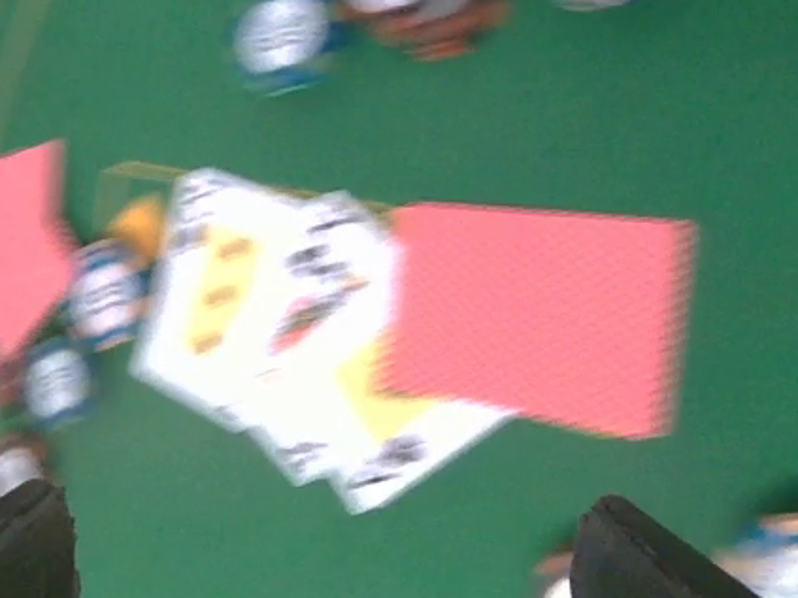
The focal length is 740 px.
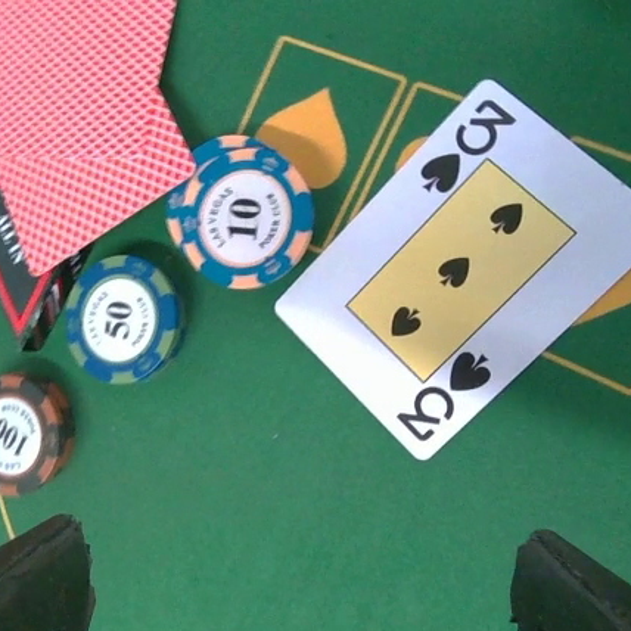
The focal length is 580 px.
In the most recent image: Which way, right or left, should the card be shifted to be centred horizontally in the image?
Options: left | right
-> left
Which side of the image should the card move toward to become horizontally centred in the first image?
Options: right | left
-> right
